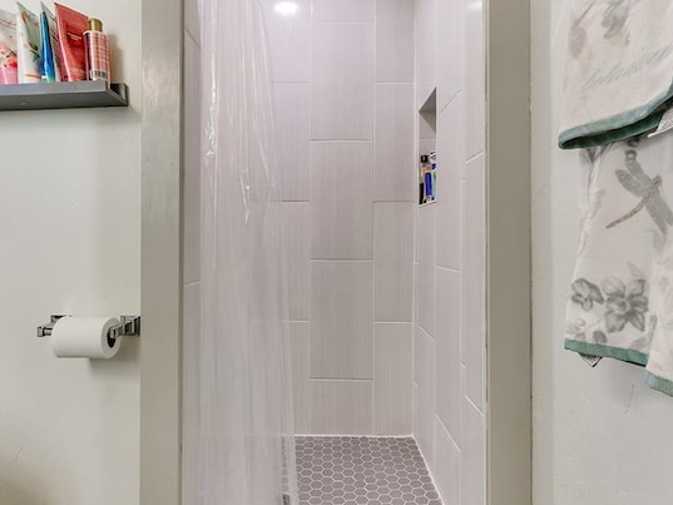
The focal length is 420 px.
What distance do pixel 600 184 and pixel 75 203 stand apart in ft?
3.13

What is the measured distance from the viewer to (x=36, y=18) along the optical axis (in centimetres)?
82

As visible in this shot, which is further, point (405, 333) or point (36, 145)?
point (405, 333)

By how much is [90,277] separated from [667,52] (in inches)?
39.6

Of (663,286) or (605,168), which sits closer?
(663,286)

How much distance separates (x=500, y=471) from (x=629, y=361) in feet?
1.55

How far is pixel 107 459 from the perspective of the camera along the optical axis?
909 millimetres

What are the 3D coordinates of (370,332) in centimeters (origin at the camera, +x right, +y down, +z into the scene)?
(15, 35, 185)

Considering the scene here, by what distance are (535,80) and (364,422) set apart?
150 cm

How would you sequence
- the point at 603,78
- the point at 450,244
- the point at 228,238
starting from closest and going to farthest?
the point at 603,78
the point at 228,238
the point at 450,244

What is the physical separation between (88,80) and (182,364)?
1.93ft

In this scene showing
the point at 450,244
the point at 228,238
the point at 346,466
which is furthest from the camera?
the point at 346,466

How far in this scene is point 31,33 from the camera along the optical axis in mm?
817

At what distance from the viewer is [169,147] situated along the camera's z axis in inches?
32.1

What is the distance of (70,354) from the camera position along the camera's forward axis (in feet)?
2.69

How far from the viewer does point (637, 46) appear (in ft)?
1.55

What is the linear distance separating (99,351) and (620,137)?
91cm

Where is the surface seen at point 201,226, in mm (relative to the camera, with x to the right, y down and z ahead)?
(-288, -56, 893)

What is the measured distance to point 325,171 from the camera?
184cm

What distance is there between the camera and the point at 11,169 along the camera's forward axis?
2.92 feet

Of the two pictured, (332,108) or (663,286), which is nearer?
(663,286)

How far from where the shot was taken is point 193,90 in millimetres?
855

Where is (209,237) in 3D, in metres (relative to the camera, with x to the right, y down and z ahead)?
(-0.27, -0.03, 0.89)
